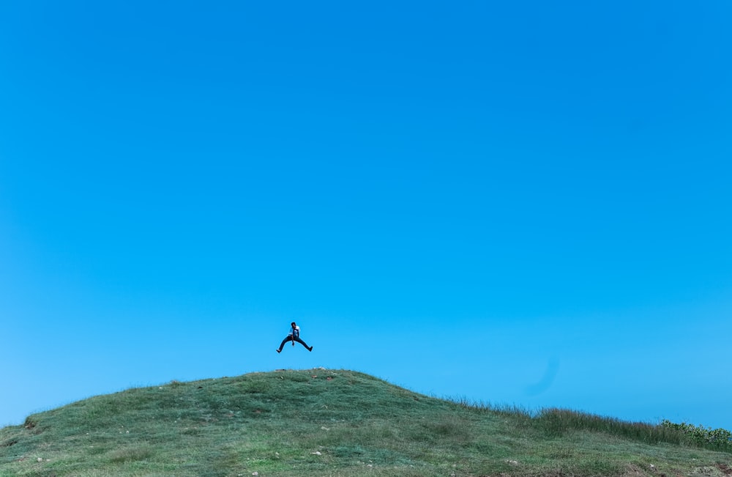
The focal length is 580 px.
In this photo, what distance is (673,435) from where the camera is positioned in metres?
28.8

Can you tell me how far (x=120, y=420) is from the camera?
27.0 m

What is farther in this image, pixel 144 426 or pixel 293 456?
pixel 144 426

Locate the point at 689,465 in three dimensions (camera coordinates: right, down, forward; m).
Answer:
(10.74, 7.52, 19.06)

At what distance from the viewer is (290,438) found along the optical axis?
838 inches

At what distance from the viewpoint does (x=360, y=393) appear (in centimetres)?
3172

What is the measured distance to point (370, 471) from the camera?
52.5 feet

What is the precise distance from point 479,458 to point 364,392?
45.0 ft

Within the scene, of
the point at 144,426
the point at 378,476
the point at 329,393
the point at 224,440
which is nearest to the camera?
the point at 378,476

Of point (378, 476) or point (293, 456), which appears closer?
point (378, 476)

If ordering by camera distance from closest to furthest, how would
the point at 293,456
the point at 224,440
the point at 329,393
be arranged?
the point at 293,456 → the point at 224,440 → the point at 329,393

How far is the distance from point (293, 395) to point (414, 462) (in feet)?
47.0

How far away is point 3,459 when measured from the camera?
74.3ft

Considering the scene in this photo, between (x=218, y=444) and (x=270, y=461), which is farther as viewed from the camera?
(x=218, y=444)

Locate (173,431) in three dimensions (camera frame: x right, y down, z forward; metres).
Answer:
(-8.13, 8.11, 24.23)

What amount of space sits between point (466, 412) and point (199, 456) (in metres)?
15.5

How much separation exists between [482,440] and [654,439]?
11.5 metres

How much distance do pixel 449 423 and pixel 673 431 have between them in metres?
13.3

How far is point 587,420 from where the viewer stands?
29.2m

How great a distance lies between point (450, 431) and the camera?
23625 millimetres

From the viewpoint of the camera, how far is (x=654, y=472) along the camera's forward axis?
17234 millimetres

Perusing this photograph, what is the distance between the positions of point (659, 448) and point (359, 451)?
539 inches

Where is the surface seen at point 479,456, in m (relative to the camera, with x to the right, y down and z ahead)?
(3.83, 7.35, 19.38)
